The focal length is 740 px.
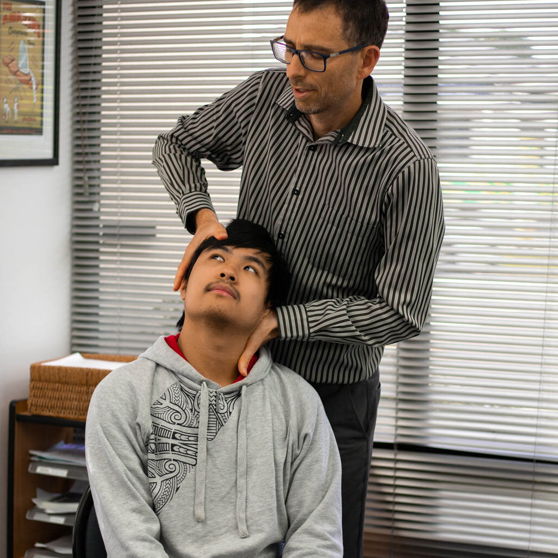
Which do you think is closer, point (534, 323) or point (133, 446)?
point (133, 446)

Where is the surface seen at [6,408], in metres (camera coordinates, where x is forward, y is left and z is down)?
(2.55, 0.94, 0.45)

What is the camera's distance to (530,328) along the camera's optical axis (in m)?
2.48

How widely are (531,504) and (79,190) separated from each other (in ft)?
6.52

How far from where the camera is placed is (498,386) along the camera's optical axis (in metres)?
2.51

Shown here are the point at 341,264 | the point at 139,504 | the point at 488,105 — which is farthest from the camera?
the point at 488,105

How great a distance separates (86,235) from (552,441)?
1.85m

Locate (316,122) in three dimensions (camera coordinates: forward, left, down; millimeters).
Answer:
(1698, -87, -357)

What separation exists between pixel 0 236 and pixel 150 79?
0.82m

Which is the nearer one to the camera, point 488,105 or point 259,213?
point 259,213

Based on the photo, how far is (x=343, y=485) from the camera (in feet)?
5.99

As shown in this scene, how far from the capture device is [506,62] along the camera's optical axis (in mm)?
2434

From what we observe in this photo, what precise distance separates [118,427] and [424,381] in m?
1.37

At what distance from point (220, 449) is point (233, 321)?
0.88ft

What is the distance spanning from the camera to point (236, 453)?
156 centimetres

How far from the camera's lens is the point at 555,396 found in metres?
2.48

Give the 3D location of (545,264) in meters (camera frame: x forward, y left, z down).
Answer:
(2.46, -0.88, -0.05)

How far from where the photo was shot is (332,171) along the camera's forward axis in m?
1.69

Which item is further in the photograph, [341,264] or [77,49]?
[77,49]

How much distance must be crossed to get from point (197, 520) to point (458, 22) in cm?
182

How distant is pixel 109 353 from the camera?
2.90m

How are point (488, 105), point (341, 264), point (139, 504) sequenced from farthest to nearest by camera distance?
point (488, 105)
point (341, 264)
point (139, 504)

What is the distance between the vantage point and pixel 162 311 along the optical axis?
9.25 feet
